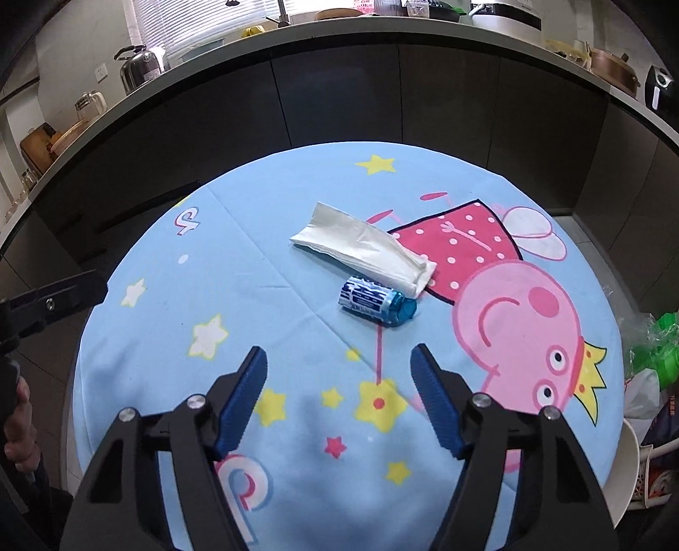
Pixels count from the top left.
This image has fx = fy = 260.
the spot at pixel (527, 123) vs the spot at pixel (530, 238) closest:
the spot at pixel (530, 238)
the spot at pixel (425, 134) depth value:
67.7 centimetres
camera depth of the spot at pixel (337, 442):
12.4 centimetres
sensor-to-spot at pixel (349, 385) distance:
14.4 centimetres
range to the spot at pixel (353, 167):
29.1 centimetres
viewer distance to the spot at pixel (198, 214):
28.4 centimetres
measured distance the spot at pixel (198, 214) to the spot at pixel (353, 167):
20.0 centimetres
